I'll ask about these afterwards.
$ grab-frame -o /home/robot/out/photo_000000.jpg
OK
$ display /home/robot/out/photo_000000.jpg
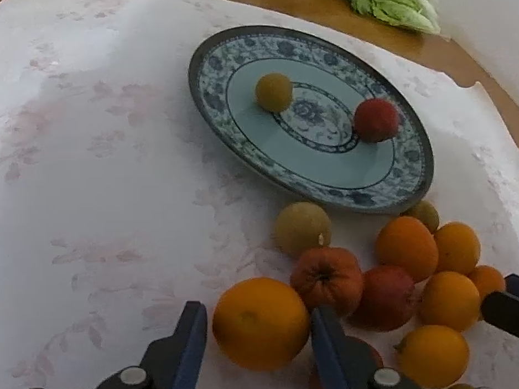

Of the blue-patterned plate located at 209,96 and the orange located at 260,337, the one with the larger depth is the blue-patterned plate.
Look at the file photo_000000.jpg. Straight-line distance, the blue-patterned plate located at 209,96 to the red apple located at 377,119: 11 cm.
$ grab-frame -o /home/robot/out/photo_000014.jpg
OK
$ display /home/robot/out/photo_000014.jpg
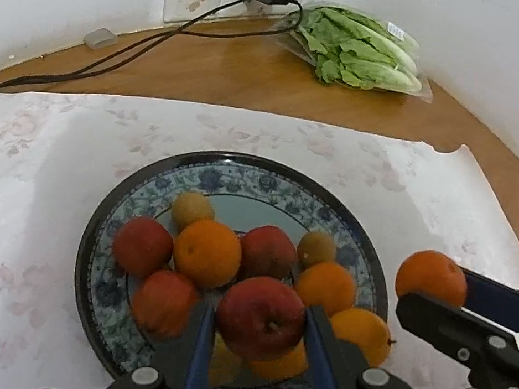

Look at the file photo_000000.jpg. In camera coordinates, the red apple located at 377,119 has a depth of 20 cm.
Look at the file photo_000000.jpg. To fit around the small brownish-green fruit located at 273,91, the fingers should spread 2 cm.
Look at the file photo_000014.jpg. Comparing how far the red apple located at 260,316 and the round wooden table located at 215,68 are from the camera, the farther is the round wooden table.
